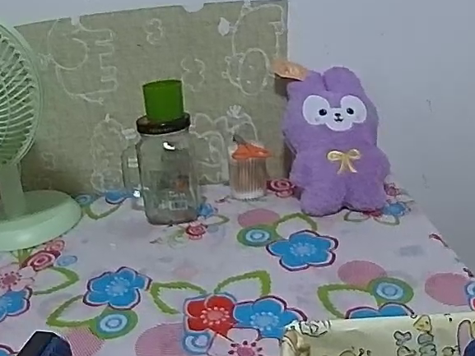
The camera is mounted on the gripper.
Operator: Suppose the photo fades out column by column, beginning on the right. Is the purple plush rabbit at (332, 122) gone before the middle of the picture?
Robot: Yes
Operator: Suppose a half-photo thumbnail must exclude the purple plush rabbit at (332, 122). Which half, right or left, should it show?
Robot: Left
